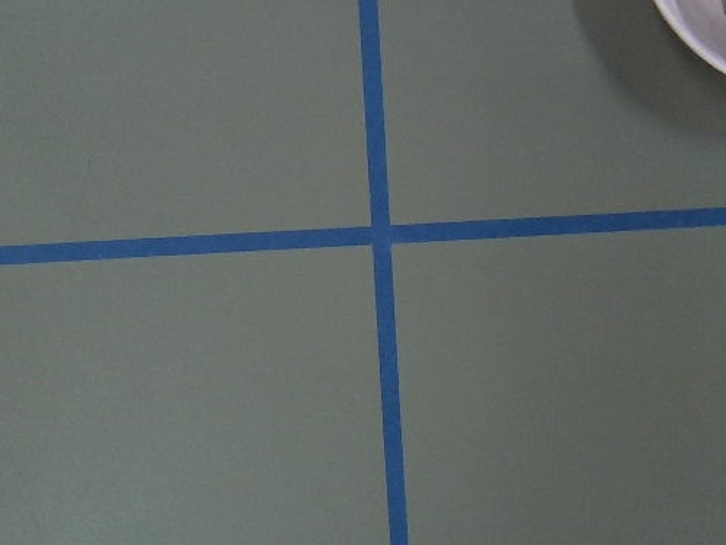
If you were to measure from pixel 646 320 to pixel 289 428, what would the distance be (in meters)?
0.205

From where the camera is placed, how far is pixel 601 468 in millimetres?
377

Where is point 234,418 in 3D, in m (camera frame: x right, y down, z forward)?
(-0.071, 0.081, 0.377)

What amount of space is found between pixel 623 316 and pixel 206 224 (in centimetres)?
23.2

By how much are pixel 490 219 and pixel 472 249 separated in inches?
0.72

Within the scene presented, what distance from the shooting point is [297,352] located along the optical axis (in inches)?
14.70

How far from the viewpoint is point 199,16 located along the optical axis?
35.9cm

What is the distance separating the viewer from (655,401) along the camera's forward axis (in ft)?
1.224

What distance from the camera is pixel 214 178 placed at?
36.6cm

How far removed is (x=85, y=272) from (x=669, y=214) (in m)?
0.319

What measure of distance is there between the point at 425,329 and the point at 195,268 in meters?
0.130

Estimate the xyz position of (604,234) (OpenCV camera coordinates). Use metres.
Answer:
(0.131, -0.021, 0.366)

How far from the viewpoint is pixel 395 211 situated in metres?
0.366

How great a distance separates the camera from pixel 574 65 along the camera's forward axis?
358mm

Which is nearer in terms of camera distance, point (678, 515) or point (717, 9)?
point (717, 9)

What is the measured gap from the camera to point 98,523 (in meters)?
0.383

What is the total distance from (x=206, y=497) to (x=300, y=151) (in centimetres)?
19.8

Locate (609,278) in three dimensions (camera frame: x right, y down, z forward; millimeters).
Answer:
(135, 3, 368)

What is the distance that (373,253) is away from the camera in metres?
0.368
